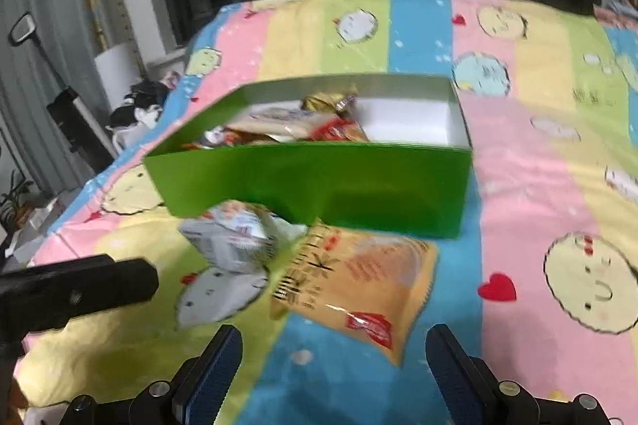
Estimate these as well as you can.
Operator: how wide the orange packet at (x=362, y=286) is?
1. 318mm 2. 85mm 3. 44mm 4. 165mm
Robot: 2. 85mm
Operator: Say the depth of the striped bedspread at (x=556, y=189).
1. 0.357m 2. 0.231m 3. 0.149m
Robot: 2. 0.231m
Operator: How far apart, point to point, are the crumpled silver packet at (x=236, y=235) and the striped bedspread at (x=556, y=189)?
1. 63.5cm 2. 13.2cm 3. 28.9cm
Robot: 3. 28.9cm
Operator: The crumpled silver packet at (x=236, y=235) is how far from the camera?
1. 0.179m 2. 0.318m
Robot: 1. 0.179m
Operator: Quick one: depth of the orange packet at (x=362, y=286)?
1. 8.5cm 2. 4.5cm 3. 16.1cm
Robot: 3. 16.1cm
